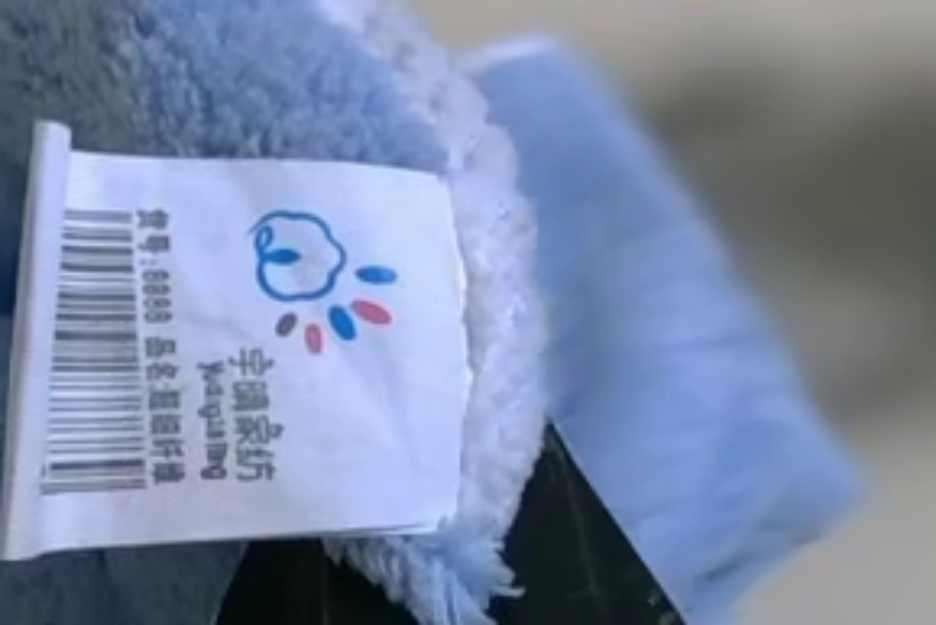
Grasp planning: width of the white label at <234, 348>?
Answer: I'd estimate 3.7 centimeters.
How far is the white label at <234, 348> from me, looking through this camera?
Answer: It's about 10.4 centimeters away.
